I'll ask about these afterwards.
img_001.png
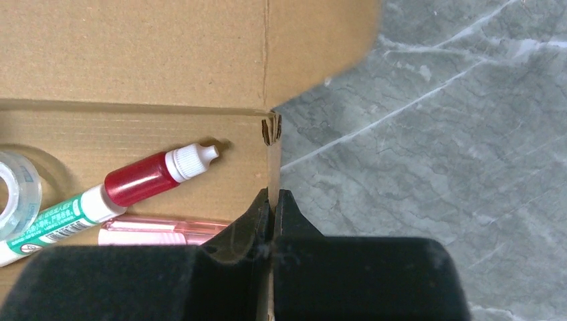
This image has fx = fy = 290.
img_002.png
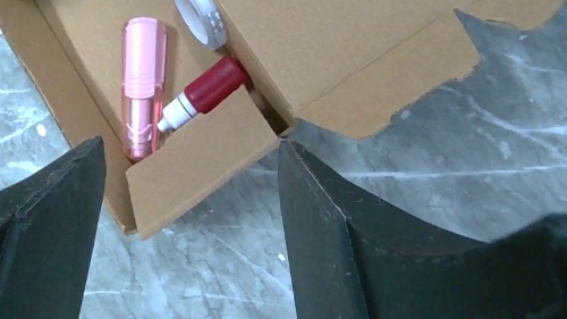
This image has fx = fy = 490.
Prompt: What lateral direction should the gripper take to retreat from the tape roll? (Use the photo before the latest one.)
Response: Right

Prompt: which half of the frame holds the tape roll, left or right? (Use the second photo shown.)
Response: Left

